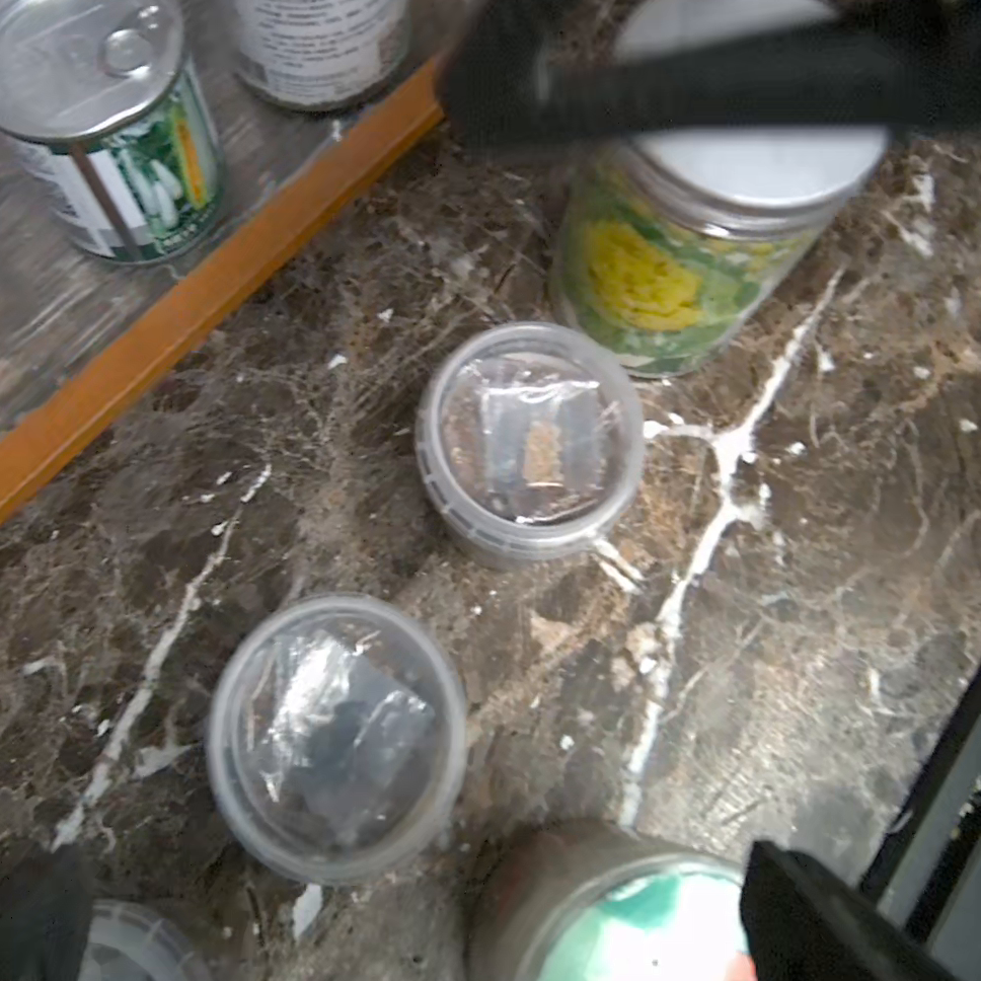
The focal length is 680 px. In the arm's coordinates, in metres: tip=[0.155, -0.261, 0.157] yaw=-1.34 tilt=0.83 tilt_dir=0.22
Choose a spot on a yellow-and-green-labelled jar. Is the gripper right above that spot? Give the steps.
Yellow-and-green-labelled jar: pixel (671, 273)
Going straight down, the gripper lands at: (415, 832)
Offset right in the image ~ 0.084 m
Offset up in the image ~ 0.156 m
Image right, in the arm's axes = (cos(yaw), sin(yaw)) = (cos(-1.34), sin(-1.34)) = (0.229, -0.973)
Image up, in the arm's axes = (-sin(yaw), cos(yaw)) = (0.973, 0.229)
Move = offset right * image right + offset up * image up = 0.084 * (0.229, -0.973) + 0.156 * (0.973, 0.229) = (0.171, -0.046) m
Target = tip + move = (0.155, -0.261) + (0.171, -0.046) = (0.326, -0.307) m
Length of the move = sqrt(0.171**2 + (-0.046)**2) = 0.177 m
Lined up (within 0.02 m)? 0.177 >= 0.02, so no
